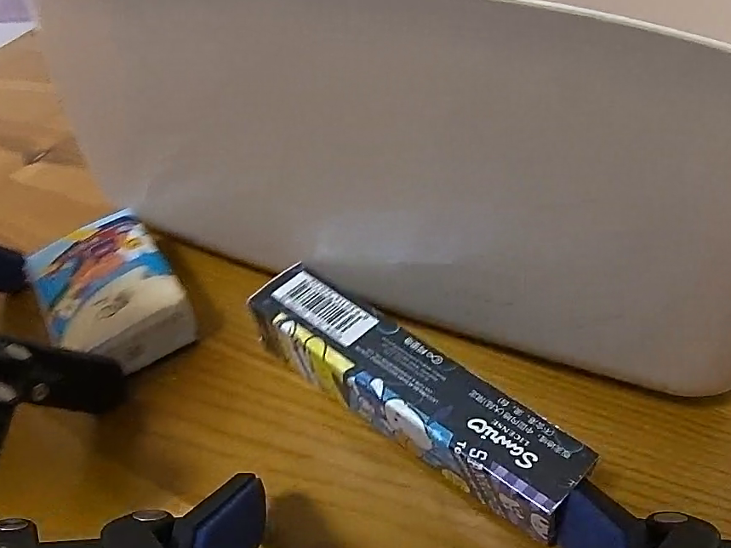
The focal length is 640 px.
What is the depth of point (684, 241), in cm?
13.9
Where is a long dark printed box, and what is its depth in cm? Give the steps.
Location: (465, 426)
Endpoints: (390, 436), (444, 354)
Size in the image = √((444 − 390)² + (436 − 354)²) = 98 px
Actual size ≈ 2.7 cm
Distance = focal length × actual size ÷ size in the image = 640 × 2.7 ÷ 98 = 17.6 cm
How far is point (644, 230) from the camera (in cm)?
14.1
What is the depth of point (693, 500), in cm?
17.1
